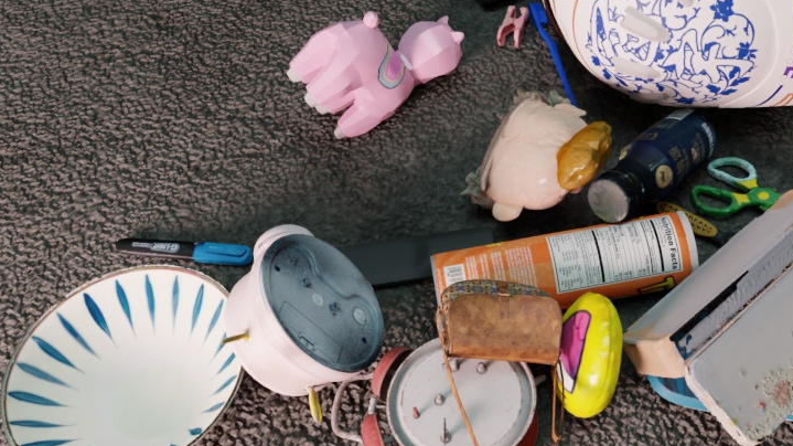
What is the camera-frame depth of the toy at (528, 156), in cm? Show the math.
Edges: (568, 99), (494, 218)
Real size across the line of sight ~ 12.0 cm
Apparent size = sqrt((568 - 494)**2 + (218 - 99)**2) = 140 px
Focal length ~ 1010 px
Distance = focal length * real size / apparent size = 1010 * 12.0 / 140 = 86.6 cm
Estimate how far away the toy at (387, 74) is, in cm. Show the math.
Edges: (317, 111), (447, 16)
Real size across the line of sight ~ 15.3 cm
Apparent size = sqrt((447 - 317)**2 + (111 - 16)**2) = 161 px
Distance = focal length * real size / apparent size = 1010 * 15.3 / 161 = 96.0 cm
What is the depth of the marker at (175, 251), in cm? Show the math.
Edges: (115, 247), (252, 255)
Real size across the line of sight ~ 12.0 cm
Apparent size = sqrt((252 - 115)**2 + (255 - 247)**2) = 137 px
Distance = focal length * real size / apparent size = 1010 * 12.0 / 137 = 88.5 cm
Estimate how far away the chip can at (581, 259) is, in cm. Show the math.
Edges: (434, 291), (696, 246)
Real size across the line of sight ~ 21.8 cm
Apparent size = sqrt((696 - 434)**2 + (291 - 246)**2) = 266 px
Distance = focal length * real size / apparent size = 1010 * 21.8 / 266 = 82.8 cm
